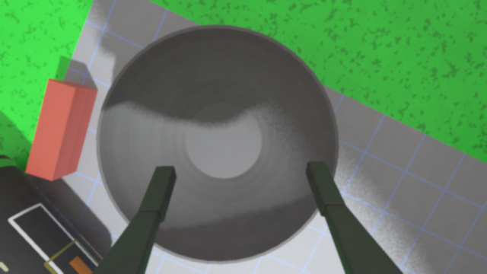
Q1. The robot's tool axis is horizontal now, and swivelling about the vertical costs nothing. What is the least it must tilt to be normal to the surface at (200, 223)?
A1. 42 degrees.

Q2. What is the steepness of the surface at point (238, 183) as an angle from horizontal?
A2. 38 degrees.

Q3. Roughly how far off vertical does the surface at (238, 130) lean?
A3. 90 degrees.

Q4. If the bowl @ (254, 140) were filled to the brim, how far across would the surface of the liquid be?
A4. 143 millimetres.

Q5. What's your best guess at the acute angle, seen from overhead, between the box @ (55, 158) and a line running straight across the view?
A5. 71 degrees.

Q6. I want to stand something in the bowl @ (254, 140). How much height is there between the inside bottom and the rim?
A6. 47 millimetres.

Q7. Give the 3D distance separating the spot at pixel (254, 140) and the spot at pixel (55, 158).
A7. 144 millimetres.

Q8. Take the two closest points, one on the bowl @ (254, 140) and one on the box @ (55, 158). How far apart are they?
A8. 40 millimetres.

